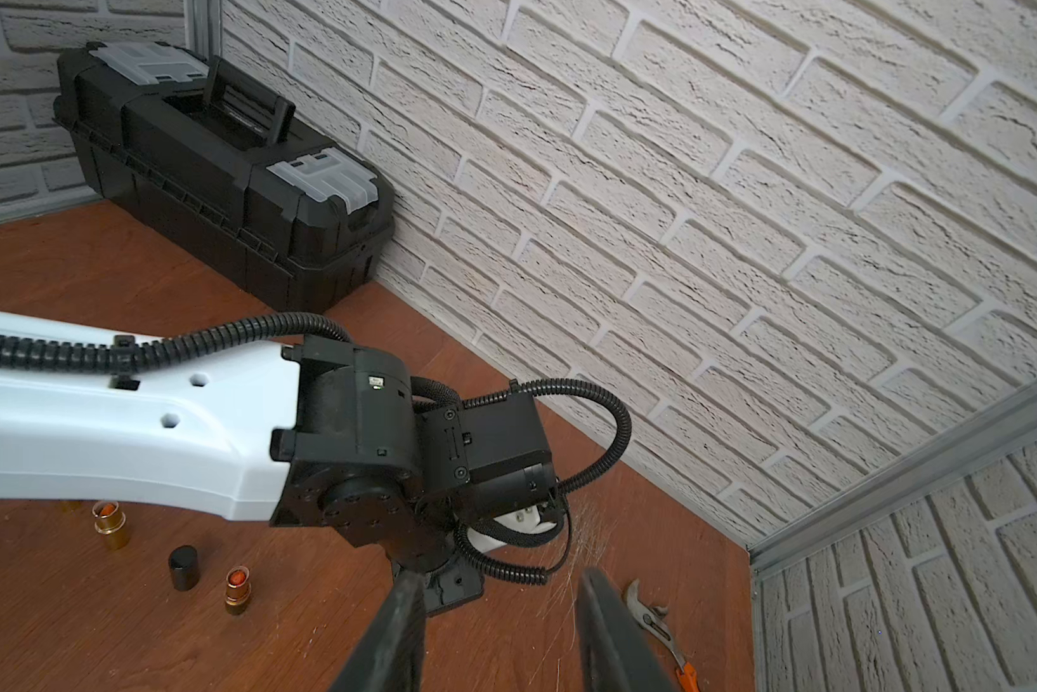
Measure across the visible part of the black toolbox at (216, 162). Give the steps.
Actual span ≈ 24.2 cm
Edges: (168, 237), (266, 87)
Span in pixels = √((266 − 168)² + (237 − 87)²) = 179 px
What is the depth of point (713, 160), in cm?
50.2
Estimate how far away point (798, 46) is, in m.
0.429
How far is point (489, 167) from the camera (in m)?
0.617
